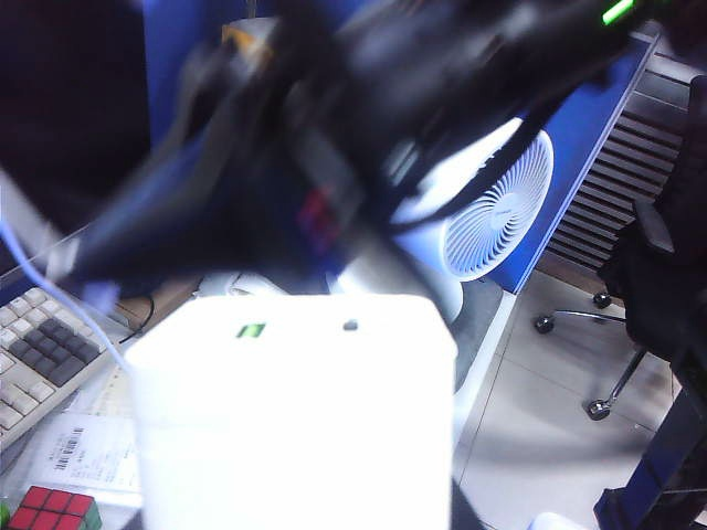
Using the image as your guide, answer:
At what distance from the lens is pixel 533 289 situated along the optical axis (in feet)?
7.336

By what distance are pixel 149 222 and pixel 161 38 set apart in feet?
2.191

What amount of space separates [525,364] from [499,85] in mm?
1863

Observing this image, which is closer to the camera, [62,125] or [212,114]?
[212,114]

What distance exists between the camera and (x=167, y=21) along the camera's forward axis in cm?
70.3

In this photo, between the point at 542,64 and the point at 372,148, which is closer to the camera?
the point at 372,148

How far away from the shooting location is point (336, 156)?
0.138 m

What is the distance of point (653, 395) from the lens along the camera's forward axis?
1.903 m

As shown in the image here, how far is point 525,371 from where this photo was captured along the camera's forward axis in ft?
6.108

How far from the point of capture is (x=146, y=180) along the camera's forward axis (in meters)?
0.163

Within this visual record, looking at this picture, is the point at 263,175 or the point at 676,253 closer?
the point at 263,175

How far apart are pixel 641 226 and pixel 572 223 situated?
76.5cm

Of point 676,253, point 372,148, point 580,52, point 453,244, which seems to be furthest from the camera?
point 676,253

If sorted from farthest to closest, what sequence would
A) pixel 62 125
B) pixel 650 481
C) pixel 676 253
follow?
pixel 676 253, pixel 62 125, pixel 650 481

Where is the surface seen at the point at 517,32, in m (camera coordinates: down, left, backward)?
(-0.074, -0.049, -0.160)

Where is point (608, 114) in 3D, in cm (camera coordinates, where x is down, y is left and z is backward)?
(-21.0, -33.8, -69.6)

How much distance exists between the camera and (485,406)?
5.585ft

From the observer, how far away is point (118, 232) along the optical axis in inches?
6.10

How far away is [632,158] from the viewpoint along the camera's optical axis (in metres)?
2.061

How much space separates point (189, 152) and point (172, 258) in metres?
0.034

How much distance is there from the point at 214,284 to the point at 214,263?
0.562 metres

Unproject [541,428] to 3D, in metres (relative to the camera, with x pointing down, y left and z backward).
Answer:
(0.545, -0.598, -1.684)

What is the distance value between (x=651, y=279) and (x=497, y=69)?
169.2 cm
